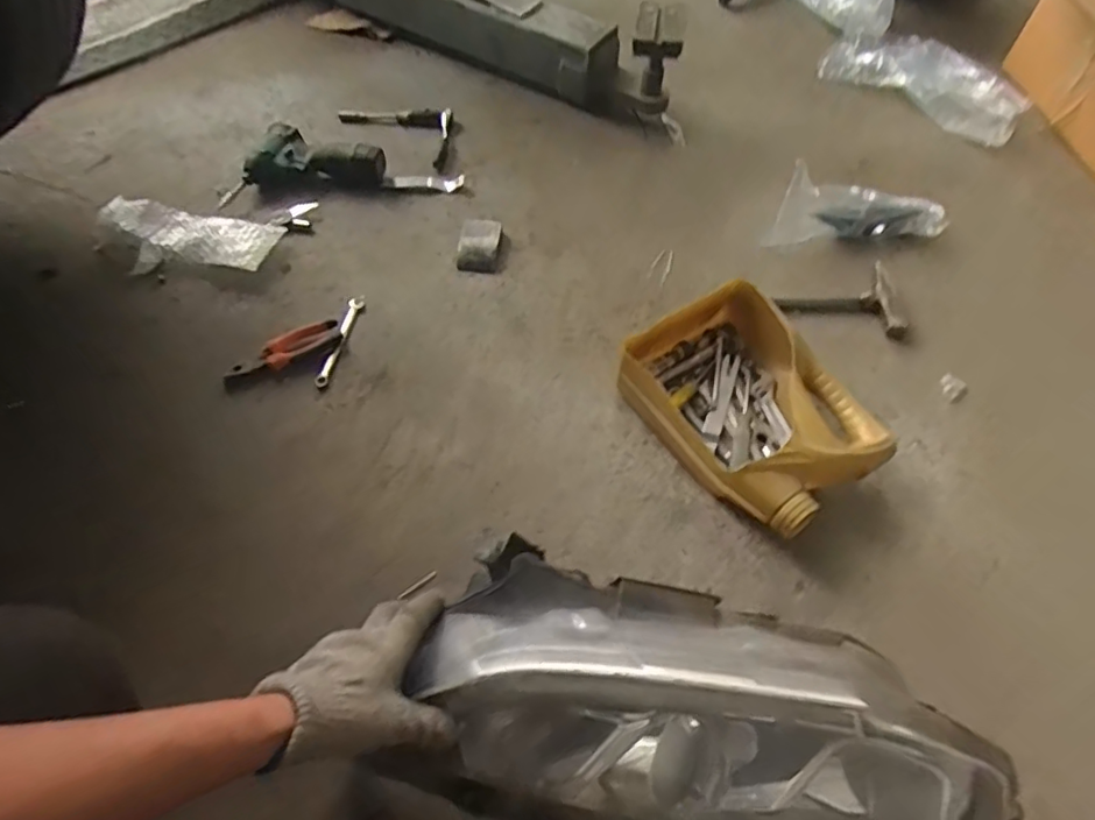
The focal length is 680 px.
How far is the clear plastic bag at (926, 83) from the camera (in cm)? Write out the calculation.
Opposite edges: (833, 43), (1018, 120)
True span parallel to the image plane ≈ 38.1 cm
Apparent span = √((1018 − 833)² + (120 − 43)²) = 200 px
Depth = focal length × true span / apparent span = 680 × 38.1 / 200 = 129.5 cm
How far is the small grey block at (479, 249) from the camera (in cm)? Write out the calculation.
Opposite edges: (479, 219), (479, 272)
True span parallel to the image plane ≈ 8.0 cm
Apparent span = 272 − 219 = 53 px
Depth = focal length × true span / apparent span = 680 × 8.0 / 53 = 102.6 cm
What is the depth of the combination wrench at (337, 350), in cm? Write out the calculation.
Opposite edges: (359, 297), (316, 389)
True span parallel to the image plane ≈ 13.7 cm
Apparent span = √((359 − 316)² + (389 − 297)²) = 102 px
Depth = focal length × true span / apparent span = 680 × 13.7 / 102 = 91.3 cm
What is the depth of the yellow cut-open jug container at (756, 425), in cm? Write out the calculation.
Opposite edges: (636, 334), (808, 523)
True span parallel to the image plane ≈ 31.1 cm
Apparent span = √((808 − 636)² + (523 − 334)²) = 256 px
Depth = focal length × true span / apparent span = 680 × 31.1 / 256 = 82.6 cm
